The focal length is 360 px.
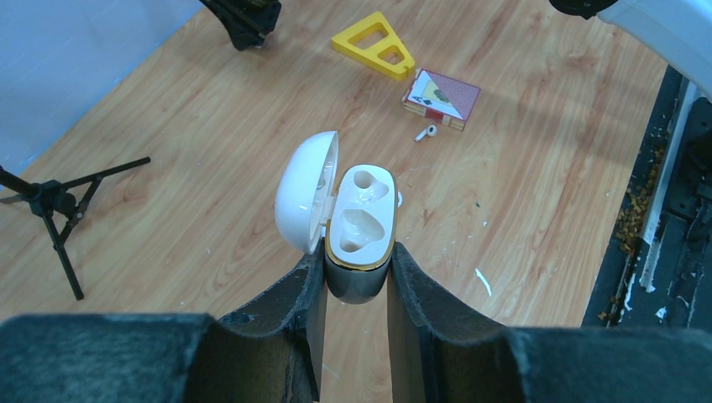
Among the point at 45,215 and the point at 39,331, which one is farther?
the point at 45,215

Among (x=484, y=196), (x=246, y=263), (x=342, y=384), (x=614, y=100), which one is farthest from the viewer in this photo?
(x=614, y=100)

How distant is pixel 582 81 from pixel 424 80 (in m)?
0.238

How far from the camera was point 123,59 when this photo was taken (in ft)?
1.762

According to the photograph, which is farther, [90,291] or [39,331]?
[90,291]

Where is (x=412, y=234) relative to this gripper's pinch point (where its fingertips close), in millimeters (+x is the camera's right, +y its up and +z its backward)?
(62, -19, -290)

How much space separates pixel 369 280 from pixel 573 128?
19.56 inches

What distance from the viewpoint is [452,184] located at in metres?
0.466

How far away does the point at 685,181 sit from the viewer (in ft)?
1.485

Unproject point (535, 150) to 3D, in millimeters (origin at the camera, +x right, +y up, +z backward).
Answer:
(231, 72, -484)

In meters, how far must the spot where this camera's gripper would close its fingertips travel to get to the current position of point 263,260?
0.308

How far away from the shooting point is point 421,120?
1.664 feet

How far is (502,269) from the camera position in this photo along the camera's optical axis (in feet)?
1.376

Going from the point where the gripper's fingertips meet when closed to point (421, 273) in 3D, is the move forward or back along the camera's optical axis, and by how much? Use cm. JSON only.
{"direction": "back", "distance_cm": 4.0}

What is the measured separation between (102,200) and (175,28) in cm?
31.0

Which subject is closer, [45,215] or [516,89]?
[45,215]

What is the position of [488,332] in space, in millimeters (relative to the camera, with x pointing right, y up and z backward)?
(23, -24, -67)

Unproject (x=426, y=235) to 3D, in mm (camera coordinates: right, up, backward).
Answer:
(77, -37, -438)

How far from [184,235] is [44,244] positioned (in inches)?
6.88

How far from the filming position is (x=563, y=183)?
46.3 cm

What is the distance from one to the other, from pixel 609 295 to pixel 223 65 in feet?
1.994

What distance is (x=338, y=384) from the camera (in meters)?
0.375

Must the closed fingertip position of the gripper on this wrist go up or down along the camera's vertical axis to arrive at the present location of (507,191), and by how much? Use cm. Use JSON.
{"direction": "up", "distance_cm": 3.5}

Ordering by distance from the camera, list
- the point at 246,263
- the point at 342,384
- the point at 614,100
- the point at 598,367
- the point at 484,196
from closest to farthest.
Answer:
the point at 598,367 → the point at 342,384 → the point at 246,263 → the point at 484,196 → the point at 614,100

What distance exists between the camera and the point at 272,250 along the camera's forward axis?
1.427 ft

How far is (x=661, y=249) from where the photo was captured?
0.425 meters

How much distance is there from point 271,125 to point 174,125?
14.0 centimetres
